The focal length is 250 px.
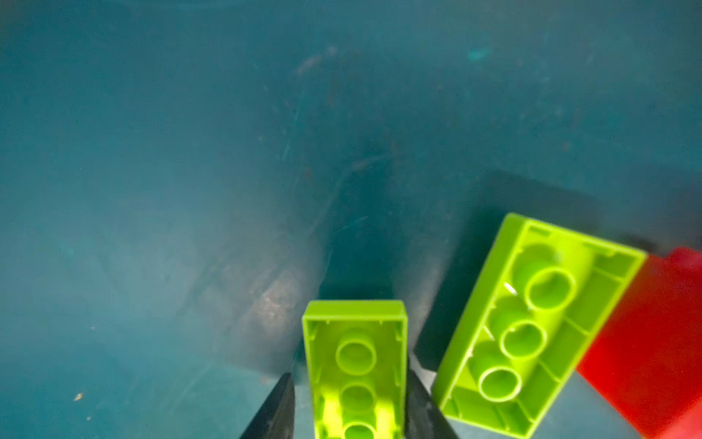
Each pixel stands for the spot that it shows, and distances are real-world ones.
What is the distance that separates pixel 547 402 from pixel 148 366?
15.2 centimetres

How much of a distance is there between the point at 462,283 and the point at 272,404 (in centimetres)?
7.1

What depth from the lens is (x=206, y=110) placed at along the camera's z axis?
3.02 inches

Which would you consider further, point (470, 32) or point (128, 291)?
point (128, 291)

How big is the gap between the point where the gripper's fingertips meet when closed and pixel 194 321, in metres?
0.064

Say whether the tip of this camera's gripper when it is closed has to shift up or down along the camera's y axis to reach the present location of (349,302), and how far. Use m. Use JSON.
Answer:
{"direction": "up", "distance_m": 0.032}

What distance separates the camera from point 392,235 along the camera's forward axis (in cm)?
8.2

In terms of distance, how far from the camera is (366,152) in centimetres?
7.6

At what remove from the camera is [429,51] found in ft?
0.220

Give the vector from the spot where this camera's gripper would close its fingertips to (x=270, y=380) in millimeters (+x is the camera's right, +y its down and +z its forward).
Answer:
(-31, 4, 9)

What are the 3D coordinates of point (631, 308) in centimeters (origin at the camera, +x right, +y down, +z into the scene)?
(8.1, 1.8, 7.0)

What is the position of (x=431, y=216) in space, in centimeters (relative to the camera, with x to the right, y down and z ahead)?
(2.7, -0.7, 7.9)

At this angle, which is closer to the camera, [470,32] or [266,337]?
[470,32]

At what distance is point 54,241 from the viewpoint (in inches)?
3.72

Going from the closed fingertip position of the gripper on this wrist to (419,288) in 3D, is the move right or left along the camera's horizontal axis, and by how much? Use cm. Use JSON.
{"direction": "right", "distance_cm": 2.6}

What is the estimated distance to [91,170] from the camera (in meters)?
0.085

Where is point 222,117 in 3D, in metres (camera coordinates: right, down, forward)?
(-0.039, -0.036, 0.077)

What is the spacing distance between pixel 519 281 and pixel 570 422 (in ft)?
0.221

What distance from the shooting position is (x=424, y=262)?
83 mm

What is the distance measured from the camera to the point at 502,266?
0.069 metres

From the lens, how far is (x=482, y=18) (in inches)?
2.53

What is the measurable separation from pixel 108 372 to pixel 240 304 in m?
0.077

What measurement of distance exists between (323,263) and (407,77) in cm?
5.9

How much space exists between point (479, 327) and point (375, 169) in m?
0.054
